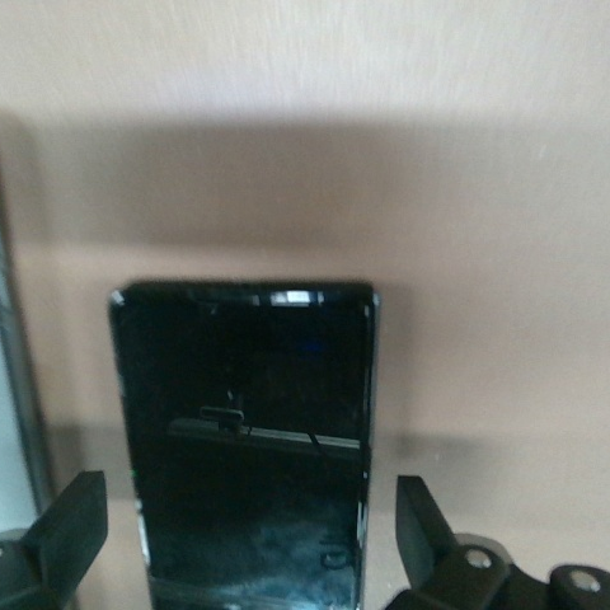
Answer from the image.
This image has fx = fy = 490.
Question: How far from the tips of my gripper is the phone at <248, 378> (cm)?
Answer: 5.1 cm

